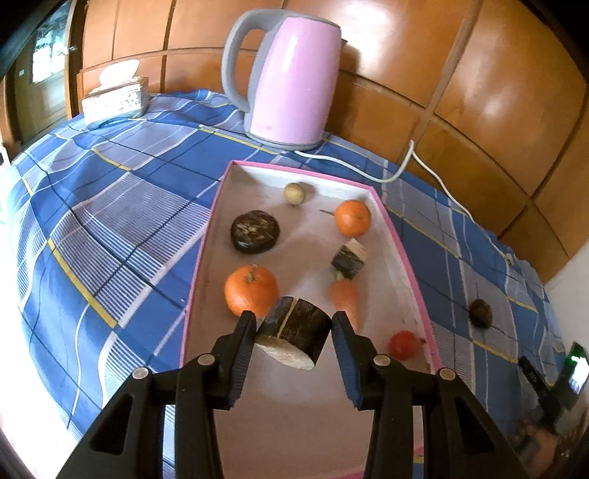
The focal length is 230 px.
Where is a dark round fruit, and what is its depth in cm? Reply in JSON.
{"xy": [255, 231], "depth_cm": 19.1}
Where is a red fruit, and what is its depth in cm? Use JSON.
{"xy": [404, 345], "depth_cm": 15.7}
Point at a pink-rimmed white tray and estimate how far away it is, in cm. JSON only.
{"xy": [383, 270], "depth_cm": 22.9}
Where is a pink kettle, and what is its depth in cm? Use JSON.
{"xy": [291, 77], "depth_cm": 25.8}
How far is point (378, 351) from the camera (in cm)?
17.1
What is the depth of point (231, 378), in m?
0.068
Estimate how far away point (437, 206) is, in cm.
40.0
